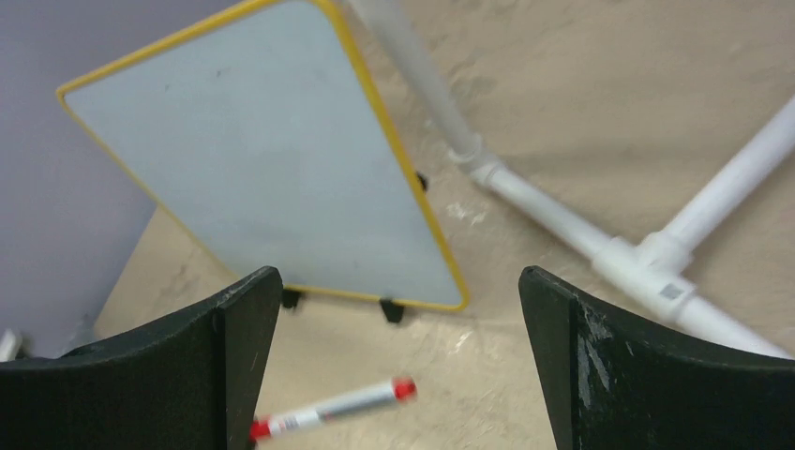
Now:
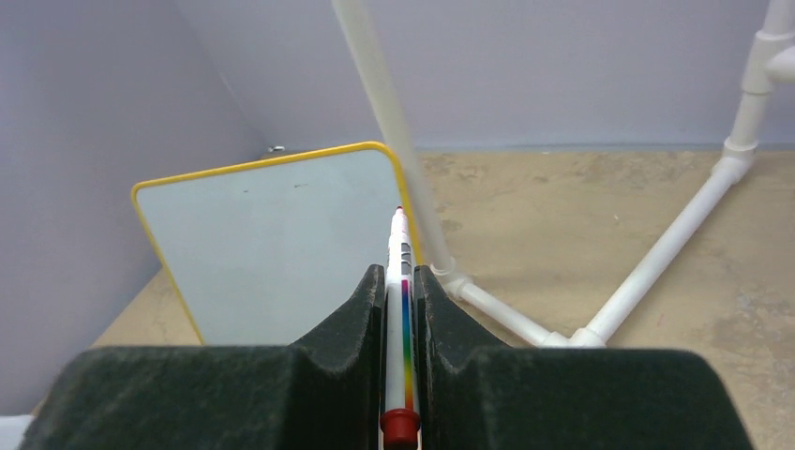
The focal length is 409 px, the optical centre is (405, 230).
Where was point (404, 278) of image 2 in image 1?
moved
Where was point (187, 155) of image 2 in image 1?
[170, 28]
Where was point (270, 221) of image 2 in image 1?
[214, 124]
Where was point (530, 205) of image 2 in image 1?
[594, 43]
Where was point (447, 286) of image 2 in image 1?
[472, 178]
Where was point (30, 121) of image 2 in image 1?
out of view
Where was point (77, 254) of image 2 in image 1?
[87, 163]
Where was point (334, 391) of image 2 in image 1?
on the gripper
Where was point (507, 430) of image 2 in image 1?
on the gripper
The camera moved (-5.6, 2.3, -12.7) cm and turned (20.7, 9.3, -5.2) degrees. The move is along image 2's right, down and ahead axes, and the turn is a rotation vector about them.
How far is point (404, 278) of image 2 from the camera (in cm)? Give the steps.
Same point in image 1: it moved, so can't triangulate
Depth by eye: about 14.5 cm
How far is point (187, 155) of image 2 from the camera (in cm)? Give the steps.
Same point in image 1: (170, 28)
Lens distortion: small
With the camera's turn undone = (170, 28) rotated by (-20.7, -9.3, 5.2) degrees = (120, 156)
Parallax in x = 120 - 187 = -67 px
Pixels from centre = 120 - 405 = -285 px
Depth = (focal length * move right - pixels from centre * move ahead) / parallax = (409 * (-5.6) - (-285) * (-12.7)) / (-67) = (-2290.4 - 3619.5) / (-67) = -5909.9 / (-67) = 88.2 cm
